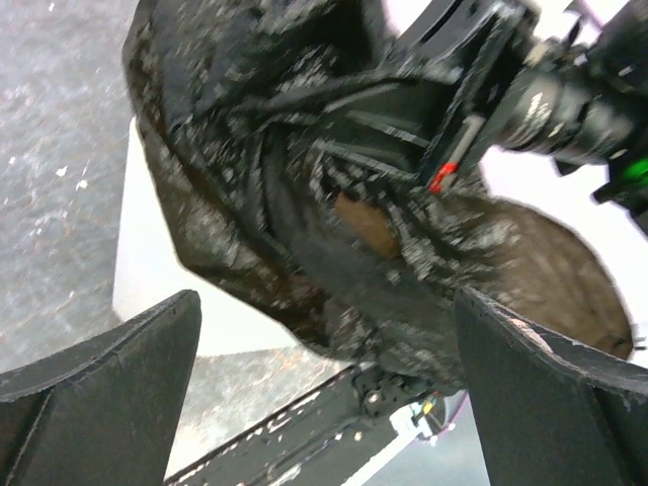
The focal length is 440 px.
Compute the distance from the fingertips to the trash bag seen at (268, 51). Round it. Answer: 5 in
